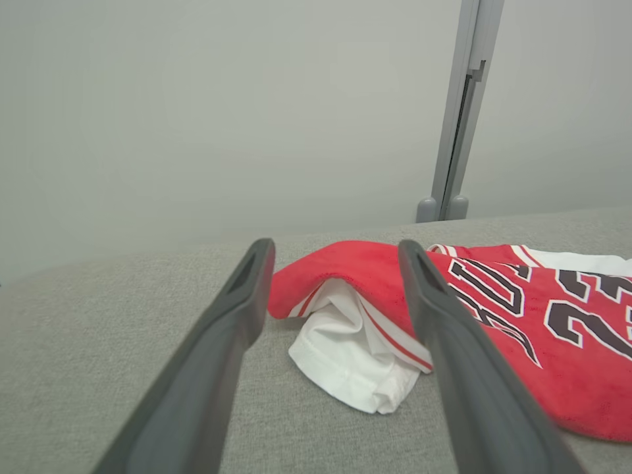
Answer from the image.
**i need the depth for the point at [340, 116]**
563 mm

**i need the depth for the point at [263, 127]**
571 mm

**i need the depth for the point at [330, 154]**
602 mm

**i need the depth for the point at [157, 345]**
255 mm

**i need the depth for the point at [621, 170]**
636 mm

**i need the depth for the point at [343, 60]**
512 mm

